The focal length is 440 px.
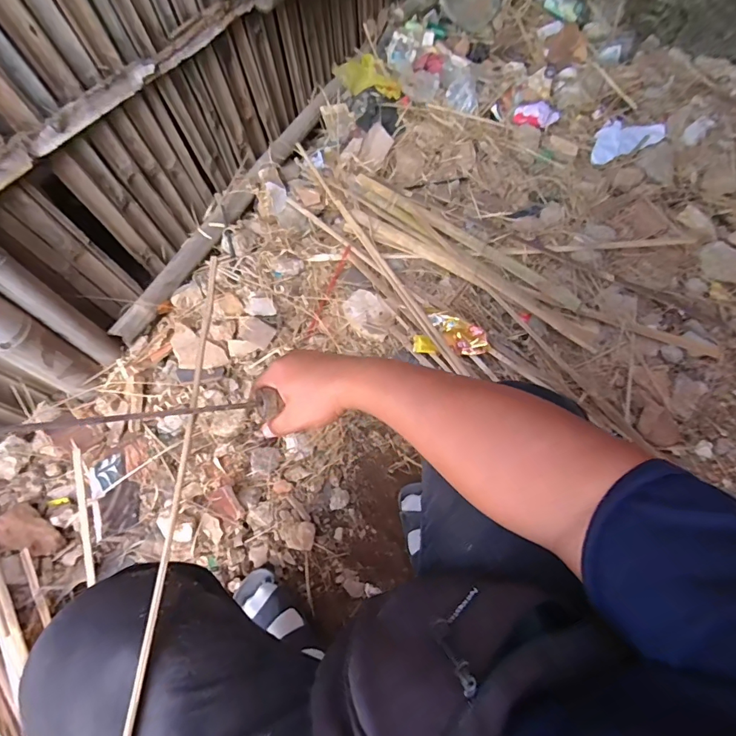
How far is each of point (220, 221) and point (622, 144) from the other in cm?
95.2

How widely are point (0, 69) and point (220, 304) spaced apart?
446 mm

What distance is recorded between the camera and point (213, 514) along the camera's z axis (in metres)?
0.760

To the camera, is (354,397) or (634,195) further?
(634,195)

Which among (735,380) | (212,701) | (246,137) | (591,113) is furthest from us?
(591,113)

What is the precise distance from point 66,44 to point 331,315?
569 mm

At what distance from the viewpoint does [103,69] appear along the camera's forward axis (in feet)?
2.193

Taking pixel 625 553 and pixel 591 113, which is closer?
pixel 625 553

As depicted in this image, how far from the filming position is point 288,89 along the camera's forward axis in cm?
104.6

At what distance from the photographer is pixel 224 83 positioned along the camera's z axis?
0.868m

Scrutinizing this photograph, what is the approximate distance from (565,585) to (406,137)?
42.17 inches

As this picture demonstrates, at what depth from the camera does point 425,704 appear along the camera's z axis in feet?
0.871

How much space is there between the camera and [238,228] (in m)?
0.948

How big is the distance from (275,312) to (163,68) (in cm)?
44.3

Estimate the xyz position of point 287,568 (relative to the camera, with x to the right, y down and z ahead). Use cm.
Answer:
(-13.6, 33.9, 74.8)

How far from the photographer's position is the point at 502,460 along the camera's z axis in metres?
0.337

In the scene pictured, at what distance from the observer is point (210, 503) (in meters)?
0.758

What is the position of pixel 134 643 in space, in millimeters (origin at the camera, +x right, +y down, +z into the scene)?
(-194, 230, 368)

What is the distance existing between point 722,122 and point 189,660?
1462mm

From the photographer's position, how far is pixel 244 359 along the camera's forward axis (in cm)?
87.4

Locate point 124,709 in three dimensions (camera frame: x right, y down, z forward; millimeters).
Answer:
(-188, 264, 341)

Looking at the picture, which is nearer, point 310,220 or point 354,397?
point 354,397

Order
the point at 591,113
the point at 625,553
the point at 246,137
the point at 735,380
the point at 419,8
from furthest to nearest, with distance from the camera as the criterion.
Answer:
the point at 419,8
the point at 591,113
the point at 246,137
the point at 735,380
the point at 625,553
